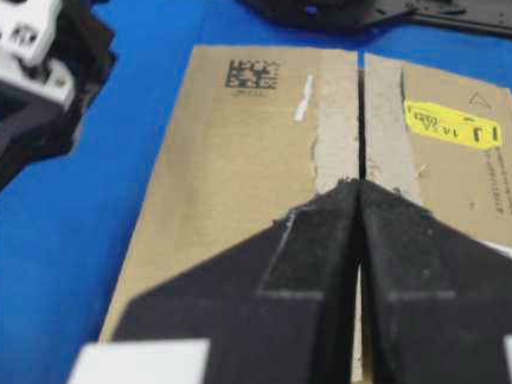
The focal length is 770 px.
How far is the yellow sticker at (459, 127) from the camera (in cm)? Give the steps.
Real size: about 6.1 cm
Endpoints: (405, 112), (502, 140)
Size in pixels = sqrt((502 - 405)^2 + (140 - 112)^2) = 101 px
Depth = focal length * real size / size in pixels = 770 * 6.1 / 101 = 46.5 cm
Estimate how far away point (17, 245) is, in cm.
47.2
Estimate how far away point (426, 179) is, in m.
0.413
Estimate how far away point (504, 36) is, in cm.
81.0
